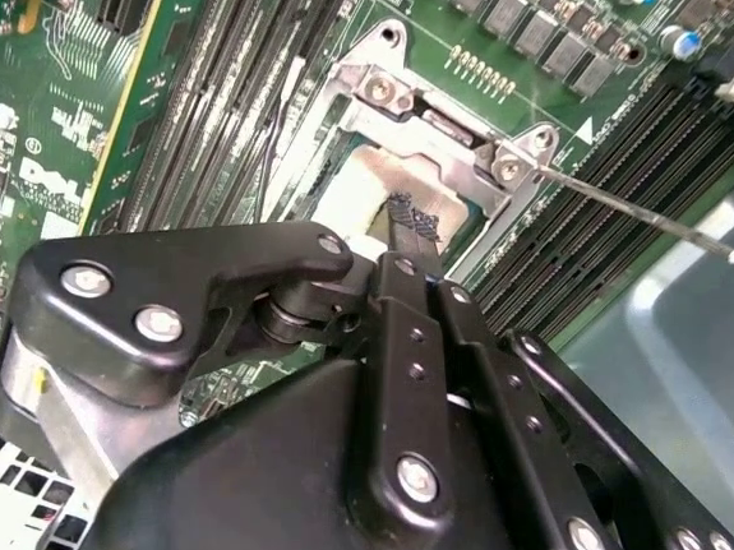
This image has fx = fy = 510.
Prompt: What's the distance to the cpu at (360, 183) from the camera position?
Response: 15.7 cm.

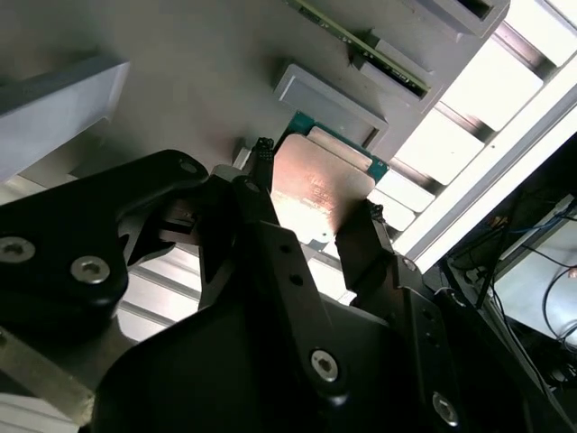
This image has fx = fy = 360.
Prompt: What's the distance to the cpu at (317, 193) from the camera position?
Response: 14.6 cm.

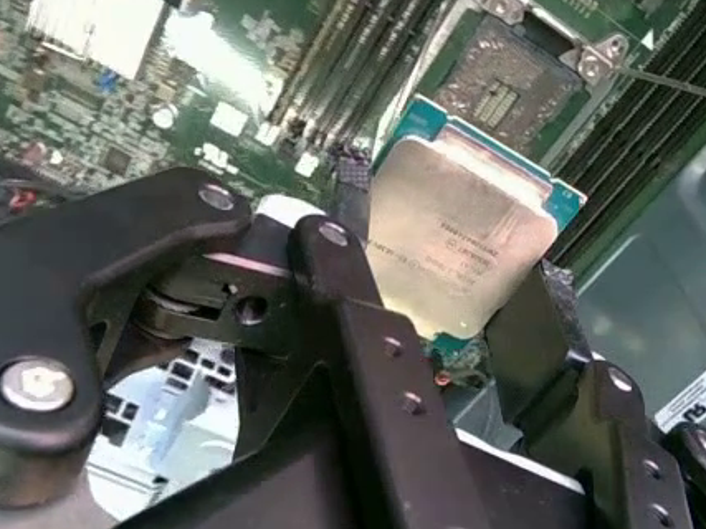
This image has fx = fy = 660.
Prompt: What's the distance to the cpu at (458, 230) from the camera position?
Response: 14.4 cm.

